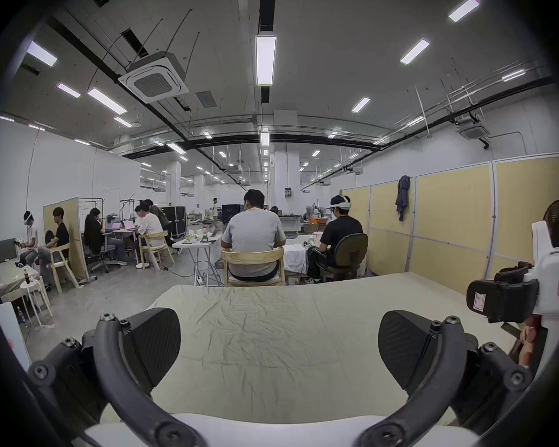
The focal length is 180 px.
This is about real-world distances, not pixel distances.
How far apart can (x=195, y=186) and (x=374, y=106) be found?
8.665m

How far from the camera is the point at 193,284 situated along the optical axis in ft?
7.305

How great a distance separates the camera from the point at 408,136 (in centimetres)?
463.7

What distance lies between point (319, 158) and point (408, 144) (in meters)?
4.386

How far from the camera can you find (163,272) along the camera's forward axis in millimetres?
2590

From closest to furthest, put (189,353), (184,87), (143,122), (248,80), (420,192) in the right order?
(189,353), (420,192), (184,87), (248,80), (143,122)

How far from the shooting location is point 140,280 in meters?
2.137

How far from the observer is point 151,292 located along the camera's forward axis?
6.090 ft

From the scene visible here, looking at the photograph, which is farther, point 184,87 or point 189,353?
point 184,87

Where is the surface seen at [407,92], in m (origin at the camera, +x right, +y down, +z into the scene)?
(4.442, -4.589, 3.890)

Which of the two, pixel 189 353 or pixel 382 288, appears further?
pixel 382 288

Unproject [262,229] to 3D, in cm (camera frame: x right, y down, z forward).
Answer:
(-14.1, 4.9, 142.9)

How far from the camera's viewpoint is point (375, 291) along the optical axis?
1014 mm

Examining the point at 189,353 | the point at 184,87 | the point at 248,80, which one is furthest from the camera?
the point at 248,80

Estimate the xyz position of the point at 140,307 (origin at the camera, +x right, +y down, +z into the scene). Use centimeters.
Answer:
(-159.5, 96.1, 146.1)

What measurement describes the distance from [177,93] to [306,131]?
529.0cm

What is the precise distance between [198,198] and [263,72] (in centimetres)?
672.5

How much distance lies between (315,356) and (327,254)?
4.609 ft

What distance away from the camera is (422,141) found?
17.734 ft

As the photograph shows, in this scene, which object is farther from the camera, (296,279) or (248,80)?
(248,80)

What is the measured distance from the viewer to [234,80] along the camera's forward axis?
4258 mm

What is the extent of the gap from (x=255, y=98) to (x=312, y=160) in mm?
4010

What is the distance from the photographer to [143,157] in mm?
6118
